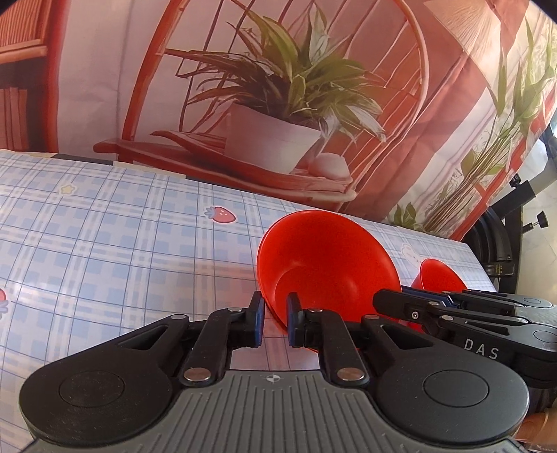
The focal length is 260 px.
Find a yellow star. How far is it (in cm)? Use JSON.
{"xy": [65, 189], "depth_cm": 19.3}
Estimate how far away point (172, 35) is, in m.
0.220
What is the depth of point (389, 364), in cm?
6.5
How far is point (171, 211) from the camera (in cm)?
23.4
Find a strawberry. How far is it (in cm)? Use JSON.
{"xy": [220, 214], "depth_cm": 25.8}
